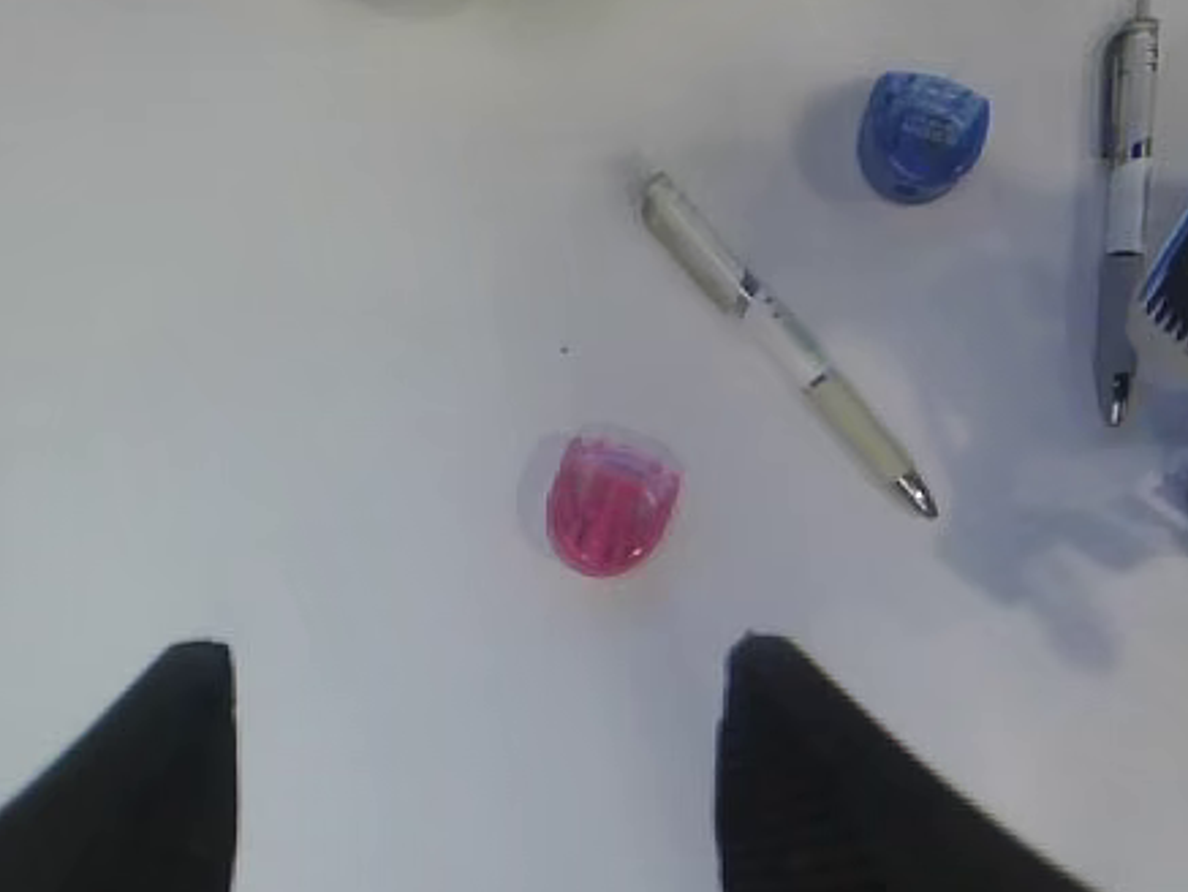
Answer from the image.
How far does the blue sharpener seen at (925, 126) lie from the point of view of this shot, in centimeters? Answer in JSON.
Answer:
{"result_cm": 43.0}
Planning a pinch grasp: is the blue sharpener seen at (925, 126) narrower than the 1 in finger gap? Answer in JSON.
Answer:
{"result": false}
